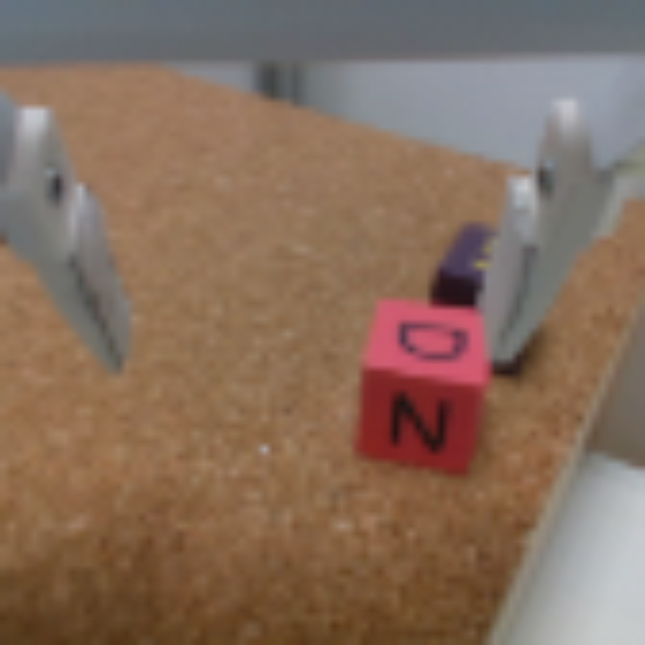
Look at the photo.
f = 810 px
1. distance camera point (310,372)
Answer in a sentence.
It's roughly 11 in from the lens.
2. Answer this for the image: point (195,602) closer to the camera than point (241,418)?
Yes
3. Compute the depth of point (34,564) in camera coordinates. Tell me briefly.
About 8 in from the camera.
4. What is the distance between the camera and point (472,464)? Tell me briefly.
9 in or so.
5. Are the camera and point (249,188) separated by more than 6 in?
Yes
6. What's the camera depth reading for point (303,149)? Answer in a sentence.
I'd say 16 in.
